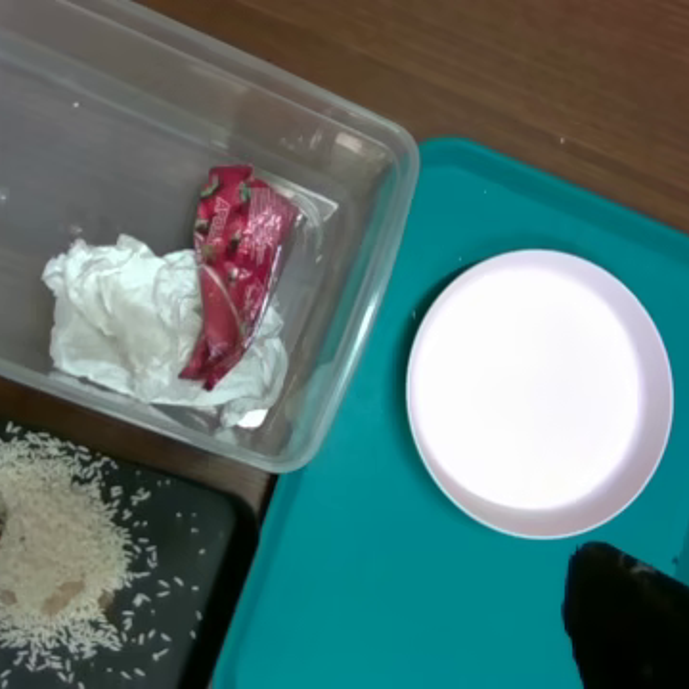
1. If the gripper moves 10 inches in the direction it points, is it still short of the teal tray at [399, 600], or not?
No.
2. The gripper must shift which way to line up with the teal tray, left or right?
Right.
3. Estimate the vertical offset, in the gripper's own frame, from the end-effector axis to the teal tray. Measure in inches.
Down 9.8 inches.
